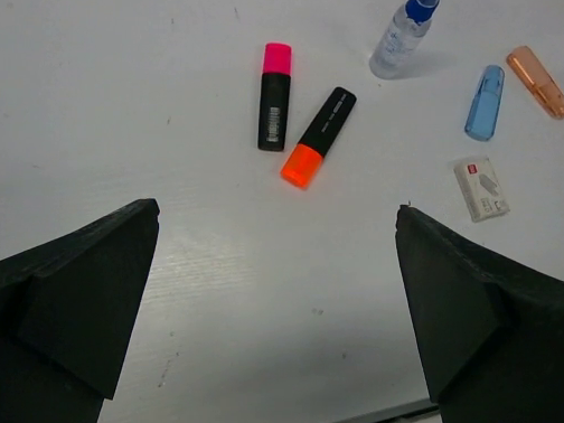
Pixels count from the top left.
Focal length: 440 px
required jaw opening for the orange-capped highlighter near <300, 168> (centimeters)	2.6
